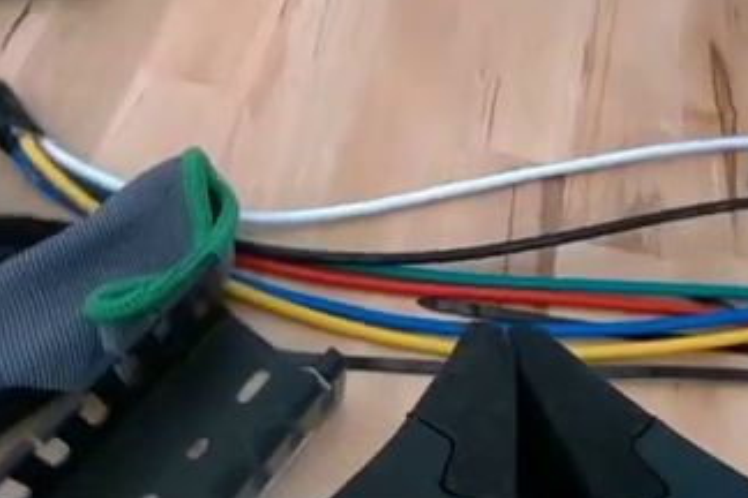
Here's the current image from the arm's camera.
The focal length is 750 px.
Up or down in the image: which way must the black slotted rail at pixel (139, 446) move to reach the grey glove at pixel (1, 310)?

up

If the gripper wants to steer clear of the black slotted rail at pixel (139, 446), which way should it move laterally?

right

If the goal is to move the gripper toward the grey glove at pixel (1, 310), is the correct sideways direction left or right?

left

